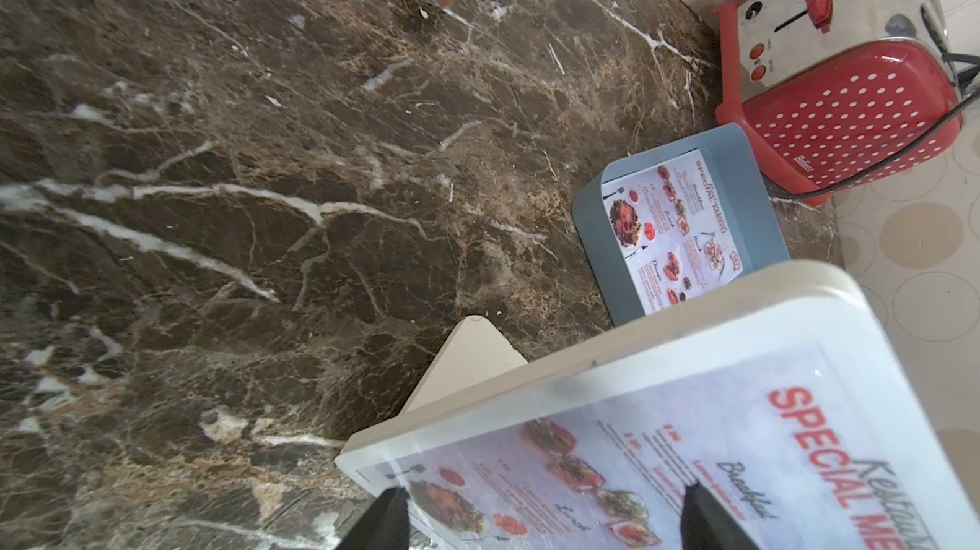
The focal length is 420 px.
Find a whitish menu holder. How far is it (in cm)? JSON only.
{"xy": [748, 392], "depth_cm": 9.2}
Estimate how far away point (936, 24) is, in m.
0.43
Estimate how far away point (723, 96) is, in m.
0.54
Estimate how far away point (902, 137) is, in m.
0.47
